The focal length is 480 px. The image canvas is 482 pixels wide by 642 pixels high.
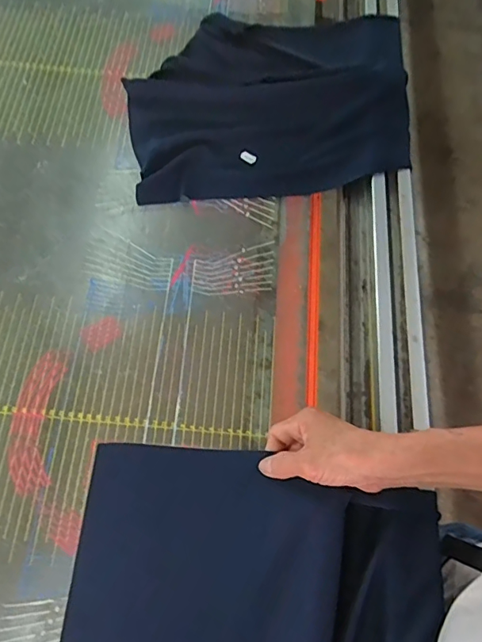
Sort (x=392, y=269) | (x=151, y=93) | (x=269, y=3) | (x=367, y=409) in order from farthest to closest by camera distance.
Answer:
(x=269, y=3) → (x=151, y=93) → (x=392, y=269) → (x=367, y=409)

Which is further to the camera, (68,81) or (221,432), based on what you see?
(68,81)

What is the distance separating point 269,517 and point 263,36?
2.193 feet

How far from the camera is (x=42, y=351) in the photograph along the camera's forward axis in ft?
1.73

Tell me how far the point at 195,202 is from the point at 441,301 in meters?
1.03

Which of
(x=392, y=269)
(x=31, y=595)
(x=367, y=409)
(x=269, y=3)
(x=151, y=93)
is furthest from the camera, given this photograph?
(x=269, y=3)

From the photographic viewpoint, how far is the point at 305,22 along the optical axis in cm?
75.4

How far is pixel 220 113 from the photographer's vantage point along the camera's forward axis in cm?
66.6

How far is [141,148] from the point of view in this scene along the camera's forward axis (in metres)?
0.64

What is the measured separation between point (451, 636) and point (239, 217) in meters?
0.48

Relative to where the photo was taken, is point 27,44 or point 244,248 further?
point 27,44

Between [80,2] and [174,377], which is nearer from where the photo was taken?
[174,377]

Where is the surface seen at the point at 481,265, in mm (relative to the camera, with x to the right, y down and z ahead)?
(724, -168, 1454)

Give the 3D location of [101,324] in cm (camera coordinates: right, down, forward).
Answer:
(-16.0, 0.4, 54.4)

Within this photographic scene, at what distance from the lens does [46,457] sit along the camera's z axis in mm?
481

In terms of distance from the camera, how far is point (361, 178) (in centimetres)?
62.3

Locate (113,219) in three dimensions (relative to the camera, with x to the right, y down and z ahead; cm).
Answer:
(-16.1, -12.9, 60.6)

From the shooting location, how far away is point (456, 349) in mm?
1370

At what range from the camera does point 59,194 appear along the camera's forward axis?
615mm

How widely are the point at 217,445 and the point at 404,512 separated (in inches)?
7.54

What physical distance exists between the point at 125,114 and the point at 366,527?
0.59 meters

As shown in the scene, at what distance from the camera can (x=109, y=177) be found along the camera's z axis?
0.62 metres

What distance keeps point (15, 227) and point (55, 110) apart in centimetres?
19.0
